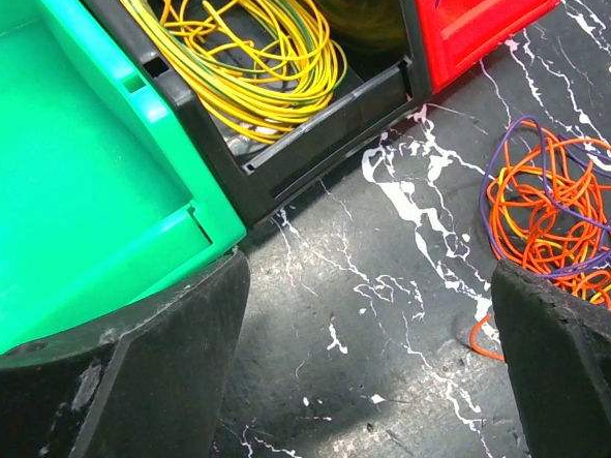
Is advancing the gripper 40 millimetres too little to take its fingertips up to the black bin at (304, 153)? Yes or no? Yes.
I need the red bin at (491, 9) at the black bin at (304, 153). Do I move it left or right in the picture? Left.
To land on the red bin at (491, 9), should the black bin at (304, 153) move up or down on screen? Up.
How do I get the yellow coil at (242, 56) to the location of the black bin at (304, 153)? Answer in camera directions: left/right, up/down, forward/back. Right 43 millimetres, down 62 millimetres, back 46 millimetres.
